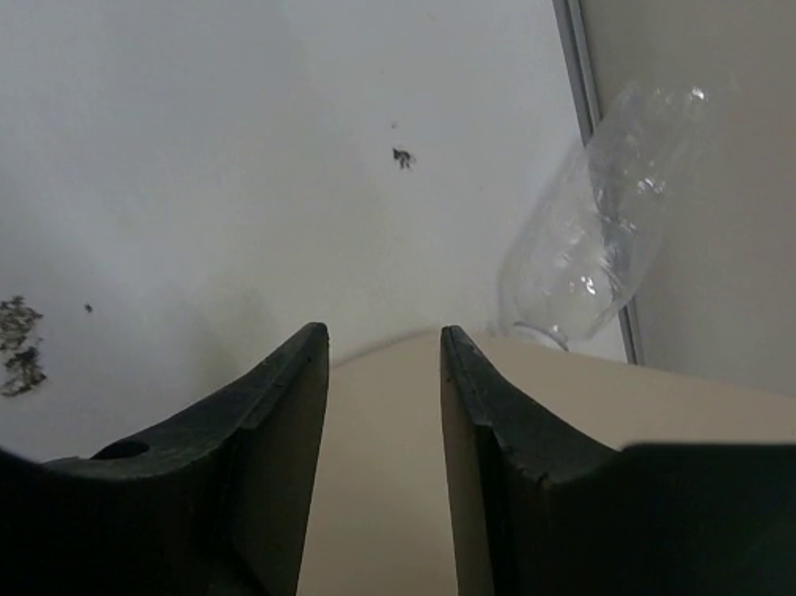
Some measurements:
Input: Suppose the planner mirrors the frame horizontally. Which side, left or right, holds the aluminium rail located at x=565, y=58?
Output: Left
Input: Suppose another picture is butted against this photo's right edge. Is the aluminium rail located at x=565, y=58 nearer that shared border than the opposite edge?
Output: Yes
